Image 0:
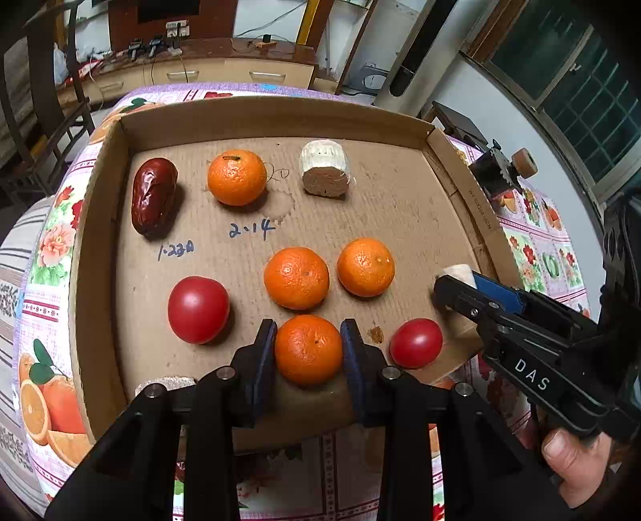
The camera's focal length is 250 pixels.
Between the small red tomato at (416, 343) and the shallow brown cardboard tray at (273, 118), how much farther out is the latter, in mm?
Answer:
48mm
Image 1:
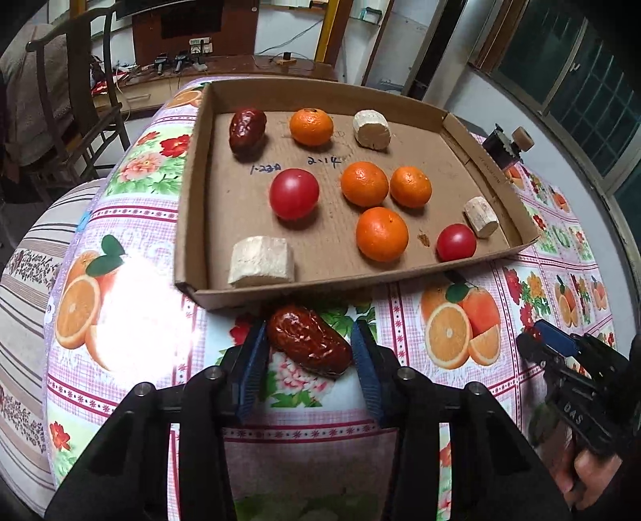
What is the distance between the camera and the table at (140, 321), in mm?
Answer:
109mm
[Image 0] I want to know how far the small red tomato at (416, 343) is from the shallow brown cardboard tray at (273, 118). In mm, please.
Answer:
187mm
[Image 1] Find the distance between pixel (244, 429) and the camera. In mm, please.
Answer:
99mm
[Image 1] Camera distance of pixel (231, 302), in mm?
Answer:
113mm
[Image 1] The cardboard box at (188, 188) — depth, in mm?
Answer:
109mm
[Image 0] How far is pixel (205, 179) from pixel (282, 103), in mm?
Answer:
83mm
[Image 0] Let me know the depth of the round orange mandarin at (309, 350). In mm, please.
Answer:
103mm
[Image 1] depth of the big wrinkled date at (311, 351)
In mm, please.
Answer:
105mm
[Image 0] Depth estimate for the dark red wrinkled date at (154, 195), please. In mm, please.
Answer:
115mm
